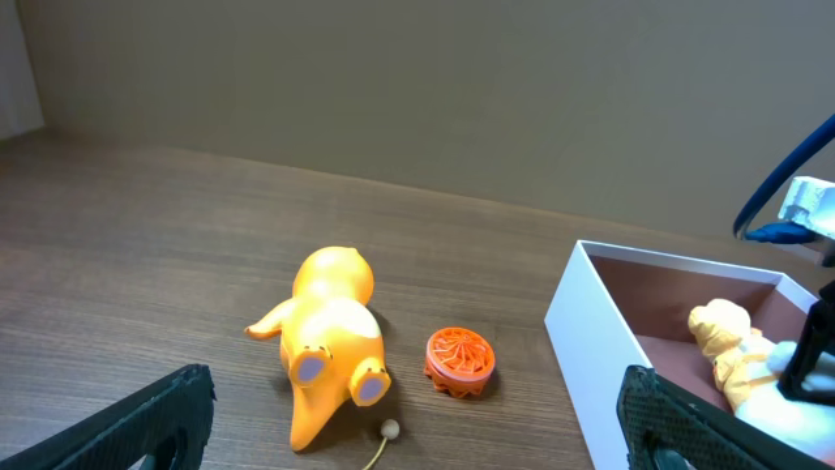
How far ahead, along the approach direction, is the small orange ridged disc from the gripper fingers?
roughly 16.2 cm
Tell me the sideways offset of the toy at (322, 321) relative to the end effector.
left: 5.6 cm
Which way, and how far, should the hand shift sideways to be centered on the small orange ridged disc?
right: 3.0 cm
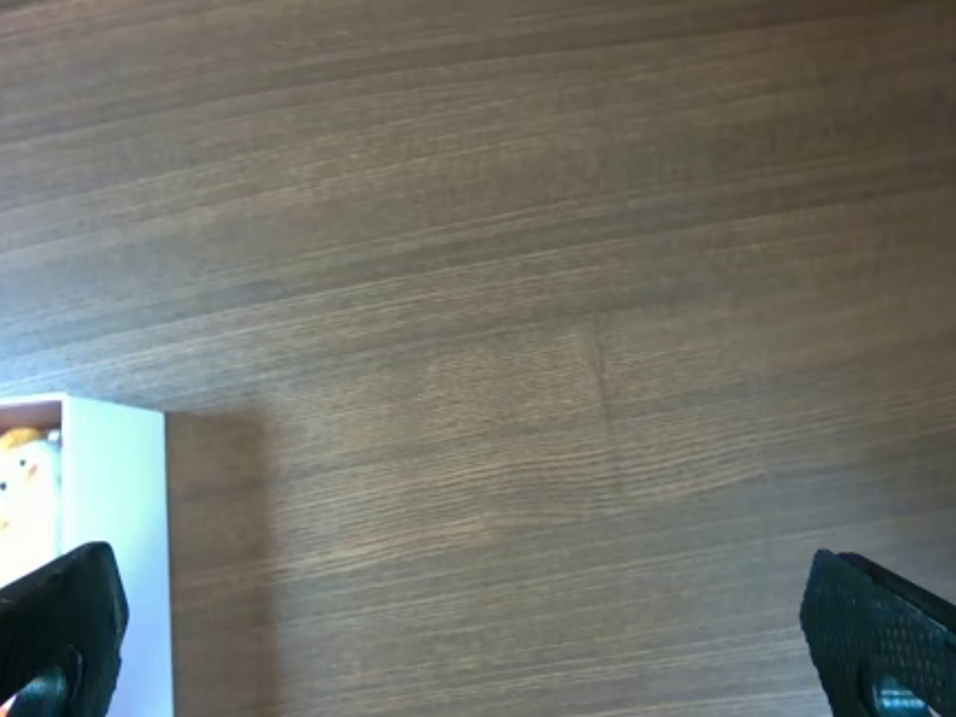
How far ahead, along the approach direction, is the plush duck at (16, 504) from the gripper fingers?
roughly 19.8 cm
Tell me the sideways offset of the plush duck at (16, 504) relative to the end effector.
left: 22.4 cm
